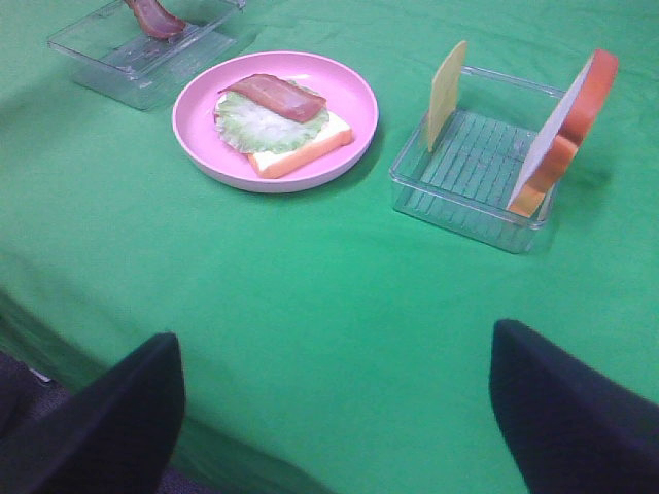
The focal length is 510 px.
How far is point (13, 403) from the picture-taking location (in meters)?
1.06

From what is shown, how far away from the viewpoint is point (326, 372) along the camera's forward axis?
36.9 centimetres

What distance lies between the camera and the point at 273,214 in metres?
0.47

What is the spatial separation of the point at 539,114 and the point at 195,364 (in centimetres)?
42.5

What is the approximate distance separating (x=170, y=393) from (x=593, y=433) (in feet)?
0.26

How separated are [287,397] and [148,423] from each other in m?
0.27

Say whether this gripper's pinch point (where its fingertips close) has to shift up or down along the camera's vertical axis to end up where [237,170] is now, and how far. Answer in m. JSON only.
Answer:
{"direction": "up", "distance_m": 0.086}

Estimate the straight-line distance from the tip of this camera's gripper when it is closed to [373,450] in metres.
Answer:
0.24

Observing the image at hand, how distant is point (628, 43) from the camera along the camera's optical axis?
65.8 cm

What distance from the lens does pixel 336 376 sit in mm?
367

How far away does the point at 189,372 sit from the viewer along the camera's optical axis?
1.212ft

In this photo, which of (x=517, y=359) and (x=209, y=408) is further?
(x=209, y=408)

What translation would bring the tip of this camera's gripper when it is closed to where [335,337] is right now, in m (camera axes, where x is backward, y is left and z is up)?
(-0.266, -0.004, -0.051)

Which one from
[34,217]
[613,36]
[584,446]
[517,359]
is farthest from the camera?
[613,36]

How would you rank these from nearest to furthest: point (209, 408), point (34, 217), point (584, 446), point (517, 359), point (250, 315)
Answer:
point (584, 446) < point (517, 359) < point (209, 408) < point (250, 315) < point (34, 217)

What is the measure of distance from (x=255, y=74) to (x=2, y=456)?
52.0cm

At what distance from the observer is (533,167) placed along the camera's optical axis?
422mm

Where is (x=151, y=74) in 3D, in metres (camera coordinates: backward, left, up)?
(-0.601, 0.206, 0.177)

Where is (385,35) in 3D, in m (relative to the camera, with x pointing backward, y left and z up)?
(-0.666, -0.073, 0.247)

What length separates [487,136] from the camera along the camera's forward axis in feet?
1.77

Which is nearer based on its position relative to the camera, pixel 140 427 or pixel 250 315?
pixel 140 427

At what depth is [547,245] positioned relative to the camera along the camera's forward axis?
1.460ft

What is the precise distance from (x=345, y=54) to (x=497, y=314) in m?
0.38

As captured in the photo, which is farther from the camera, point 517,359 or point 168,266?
point 168,266

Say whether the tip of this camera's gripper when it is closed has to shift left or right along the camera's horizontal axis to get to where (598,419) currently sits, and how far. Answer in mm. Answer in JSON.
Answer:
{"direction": "right", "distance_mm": 40}

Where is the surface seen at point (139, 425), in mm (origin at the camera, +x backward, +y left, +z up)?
(-95, 35, -36)

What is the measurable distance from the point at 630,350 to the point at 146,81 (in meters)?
0.54
